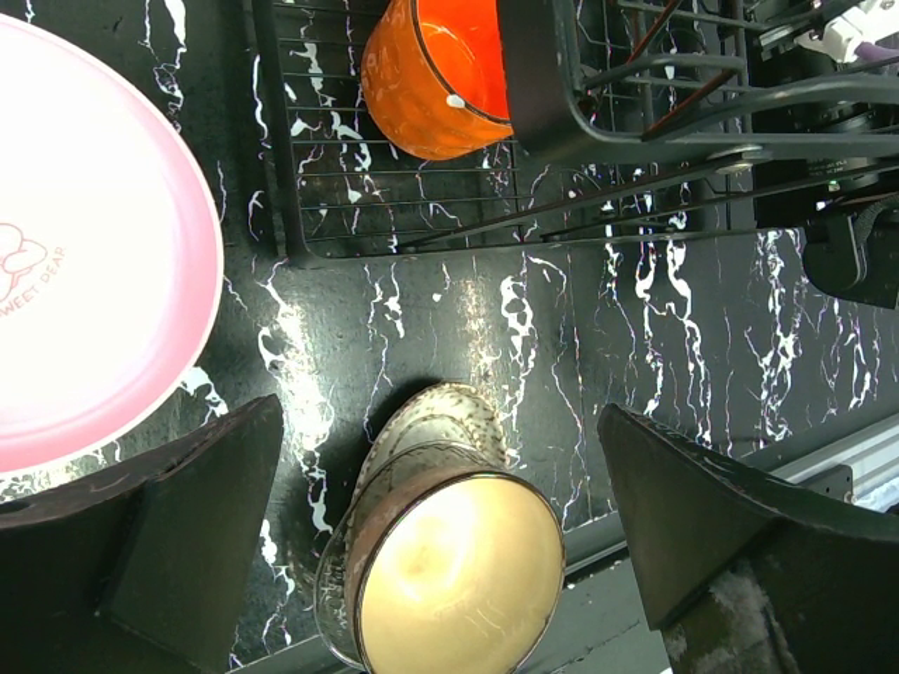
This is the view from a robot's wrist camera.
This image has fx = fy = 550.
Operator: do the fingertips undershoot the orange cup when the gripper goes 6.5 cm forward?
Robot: yep
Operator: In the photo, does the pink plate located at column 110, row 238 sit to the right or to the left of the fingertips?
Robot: left
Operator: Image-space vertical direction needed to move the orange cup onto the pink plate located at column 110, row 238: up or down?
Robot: down
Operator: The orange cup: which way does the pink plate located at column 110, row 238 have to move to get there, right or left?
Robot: right
